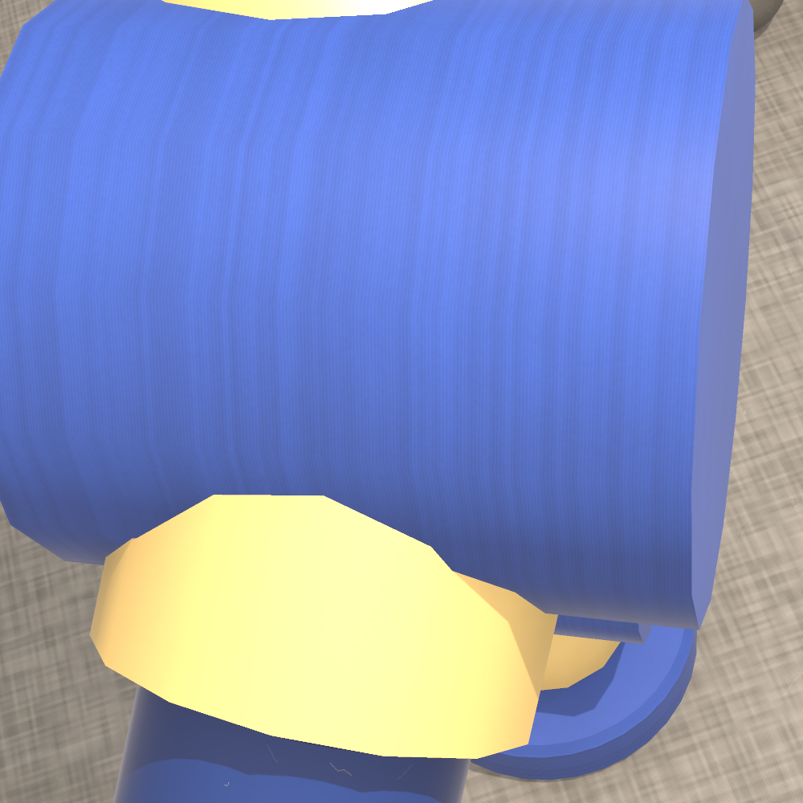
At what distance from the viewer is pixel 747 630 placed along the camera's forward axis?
30.63 inches

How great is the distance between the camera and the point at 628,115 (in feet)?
0.801

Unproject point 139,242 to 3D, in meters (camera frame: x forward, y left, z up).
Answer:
(0.255, 0.039, 0.024)

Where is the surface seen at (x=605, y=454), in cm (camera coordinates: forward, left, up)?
(24.3, -2.9, -0.7)

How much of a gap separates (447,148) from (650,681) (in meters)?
0.524

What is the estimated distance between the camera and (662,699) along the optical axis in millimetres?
734

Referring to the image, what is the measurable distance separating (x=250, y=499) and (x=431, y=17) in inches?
3.16

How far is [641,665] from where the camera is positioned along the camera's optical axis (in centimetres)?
74.0

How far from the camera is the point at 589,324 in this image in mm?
238

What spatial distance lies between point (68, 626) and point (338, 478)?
0.610 meters

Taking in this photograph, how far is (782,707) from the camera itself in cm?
75.6

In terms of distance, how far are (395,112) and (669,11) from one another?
4.6 centimetres

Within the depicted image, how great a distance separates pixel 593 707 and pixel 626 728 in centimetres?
1.7

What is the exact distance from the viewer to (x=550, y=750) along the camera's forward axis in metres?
0.729

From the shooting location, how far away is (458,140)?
0.247 m

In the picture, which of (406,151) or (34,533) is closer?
(406,151)

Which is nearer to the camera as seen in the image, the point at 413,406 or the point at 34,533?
the point at 413,406

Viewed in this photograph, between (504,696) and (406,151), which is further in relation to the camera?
(504,696)

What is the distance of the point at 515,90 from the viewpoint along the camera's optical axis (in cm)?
25.0

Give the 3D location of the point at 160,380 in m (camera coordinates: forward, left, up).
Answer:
(0.258, 0.036, 0.003)

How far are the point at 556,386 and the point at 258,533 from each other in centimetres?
5.5
